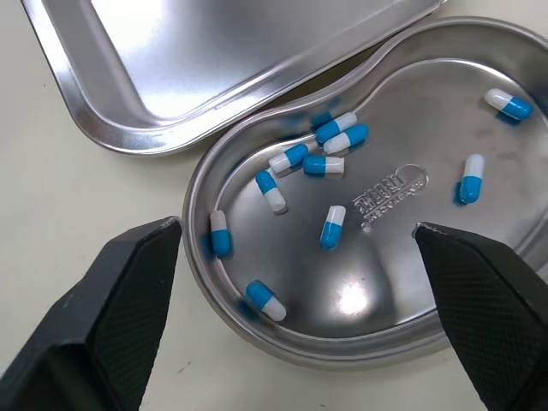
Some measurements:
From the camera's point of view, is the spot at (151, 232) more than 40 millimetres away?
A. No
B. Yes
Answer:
B.
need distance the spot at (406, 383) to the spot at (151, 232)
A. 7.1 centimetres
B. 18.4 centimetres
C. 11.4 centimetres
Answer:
C.
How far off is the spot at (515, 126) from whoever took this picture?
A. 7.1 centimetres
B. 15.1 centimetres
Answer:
B.
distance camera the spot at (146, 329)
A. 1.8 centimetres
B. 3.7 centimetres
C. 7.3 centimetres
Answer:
C.
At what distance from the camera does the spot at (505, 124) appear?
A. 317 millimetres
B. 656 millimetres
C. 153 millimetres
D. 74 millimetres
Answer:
C.
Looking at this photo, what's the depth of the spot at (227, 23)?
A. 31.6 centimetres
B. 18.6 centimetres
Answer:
B.
